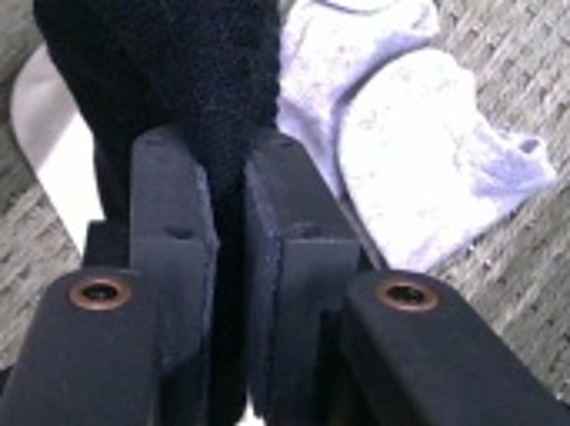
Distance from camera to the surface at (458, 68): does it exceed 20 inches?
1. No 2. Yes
1.
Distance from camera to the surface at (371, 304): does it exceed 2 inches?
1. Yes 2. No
1.
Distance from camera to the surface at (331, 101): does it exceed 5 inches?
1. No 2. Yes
2.
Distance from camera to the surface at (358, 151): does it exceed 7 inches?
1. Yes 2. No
1.
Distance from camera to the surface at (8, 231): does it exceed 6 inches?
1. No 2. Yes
2.
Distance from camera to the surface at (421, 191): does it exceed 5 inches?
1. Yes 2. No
1.
